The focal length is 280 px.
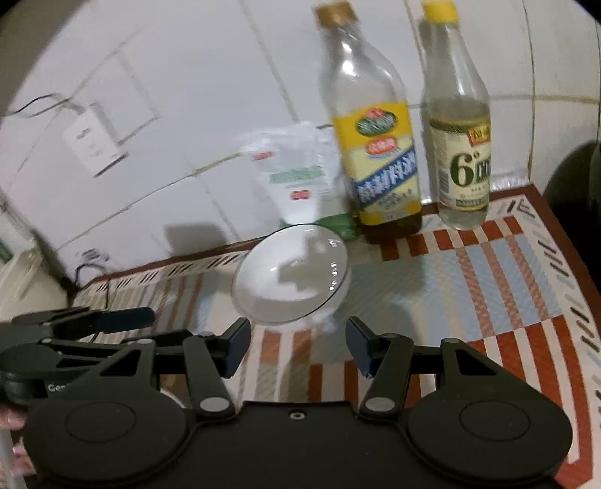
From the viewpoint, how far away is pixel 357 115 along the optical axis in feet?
0.706

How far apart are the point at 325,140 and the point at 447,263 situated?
0.187 m

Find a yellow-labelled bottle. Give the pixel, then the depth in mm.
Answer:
(379,150), 237 mm

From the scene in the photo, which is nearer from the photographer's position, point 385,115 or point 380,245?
point 385,115

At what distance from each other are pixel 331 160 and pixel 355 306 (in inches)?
6.22

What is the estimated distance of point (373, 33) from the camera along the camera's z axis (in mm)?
200

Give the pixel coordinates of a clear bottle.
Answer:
(460, 143)

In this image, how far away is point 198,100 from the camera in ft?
0.882

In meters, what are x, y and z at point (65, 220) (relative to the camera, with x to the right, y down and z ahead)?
(-0.473, -0.084, 0.425)

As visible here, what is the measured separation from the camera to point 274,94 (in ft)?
0.865

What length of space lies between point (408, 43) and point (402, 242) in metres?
0.228

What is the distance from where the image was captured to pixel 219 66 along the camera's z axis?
0.238 m

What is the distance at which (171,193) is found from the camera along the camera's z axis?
37.3 centimetres

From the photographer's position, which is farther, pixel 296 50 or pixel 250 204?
pixel 250 204

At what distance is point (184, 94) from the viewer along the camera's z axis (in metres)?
0.263

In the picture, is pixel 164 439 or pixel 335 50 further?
pixel 335 50

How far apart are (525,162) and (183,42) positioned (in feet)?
1.483

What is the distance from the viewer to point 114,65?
221mm

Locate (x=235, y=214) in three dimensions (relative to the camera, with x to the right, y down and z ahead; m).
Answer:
(-0.088, -0.068, 0.399)
